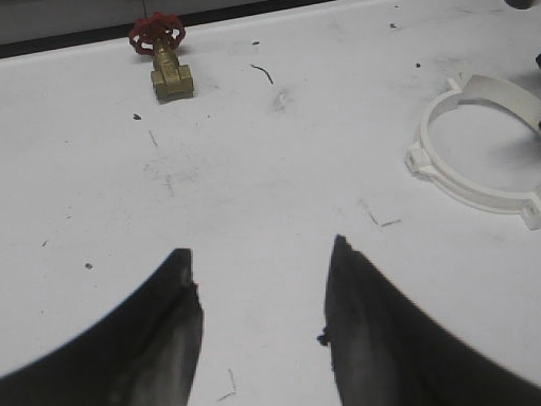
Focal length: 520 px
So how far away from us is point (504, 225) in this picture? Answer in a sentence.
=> The estimated depth of point (504, 225) from the camera is 0.394 metres.
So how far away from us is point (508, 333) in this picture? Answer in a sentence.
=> The estimated depth of point (508, 333) from the camera is 0.346 metres.
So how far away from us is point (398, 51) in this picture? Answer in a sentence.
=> The estimated depth of point (398, 51) from the camera is 0.509 metres.
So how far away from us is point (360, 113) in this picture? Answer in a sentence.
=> The estimated depth of point (360, 113) from the camera is 0.457 metres.
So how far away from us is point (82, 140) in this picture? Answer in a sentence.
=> The estimated depth of point (82, 140) from the camera is 0.427 metres.
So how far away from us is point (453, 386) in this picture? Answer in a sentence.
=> The estimated depth of point (453, 386) from the camera is 0.070 metres.
